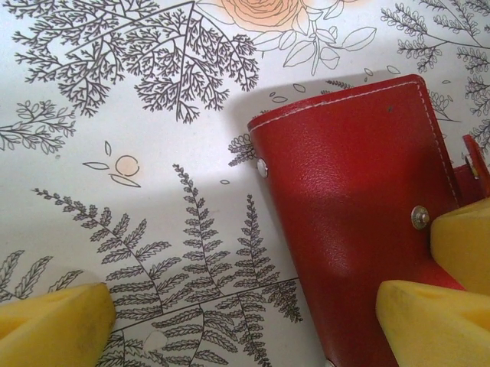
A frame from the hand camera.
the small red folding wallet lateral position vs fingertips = 3.4 cm to the right
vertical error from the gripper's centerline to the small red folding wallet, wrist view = 3.4 cm up
